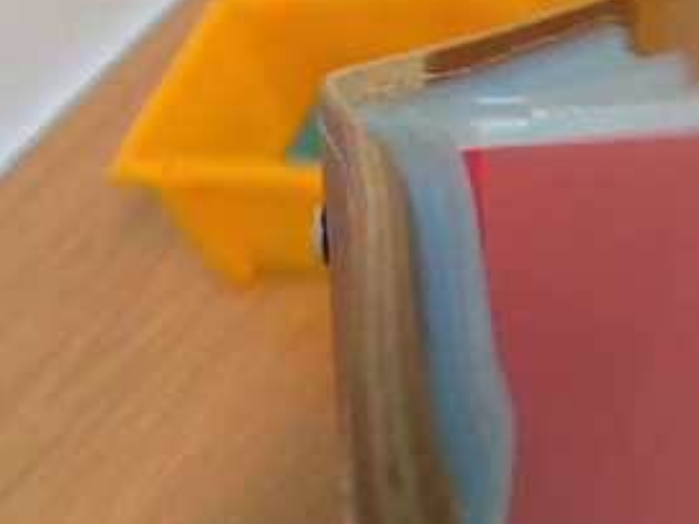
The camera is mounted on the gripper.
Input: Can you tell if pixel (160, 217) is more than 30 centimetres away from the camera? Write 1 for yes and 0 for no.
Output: 1
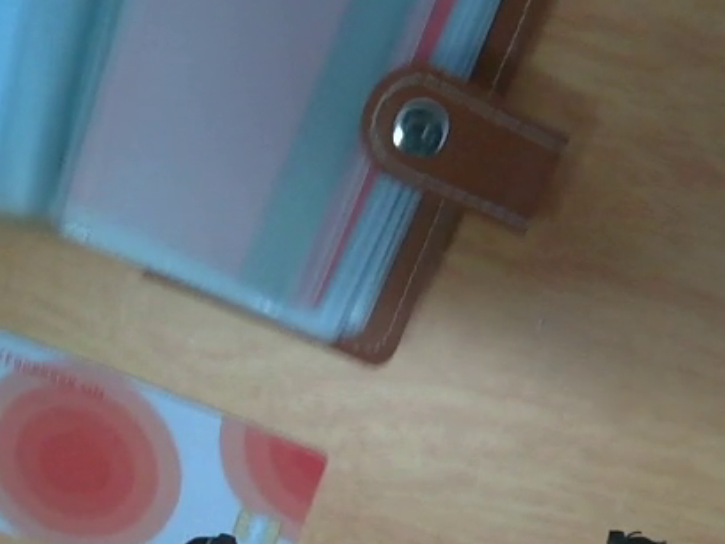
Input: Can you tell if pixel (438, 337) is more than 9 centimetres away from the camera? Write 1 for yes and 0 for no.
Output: 1
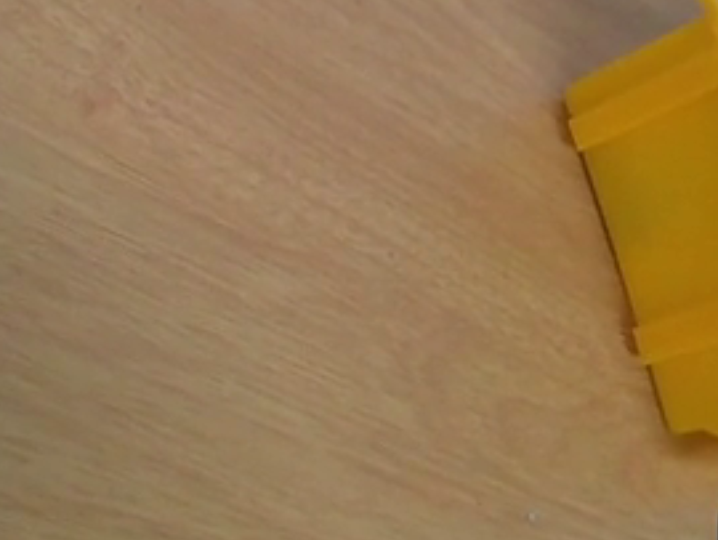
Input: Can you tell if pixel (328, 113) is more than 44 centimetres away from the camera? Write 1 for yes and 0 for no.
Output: 0
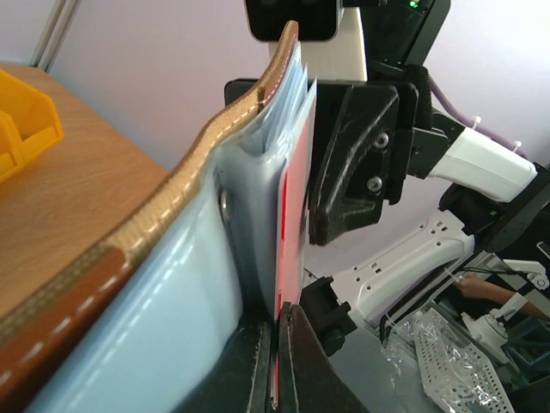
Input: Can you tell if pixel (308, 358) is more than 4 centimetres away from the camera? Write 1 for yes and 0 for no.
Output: 1
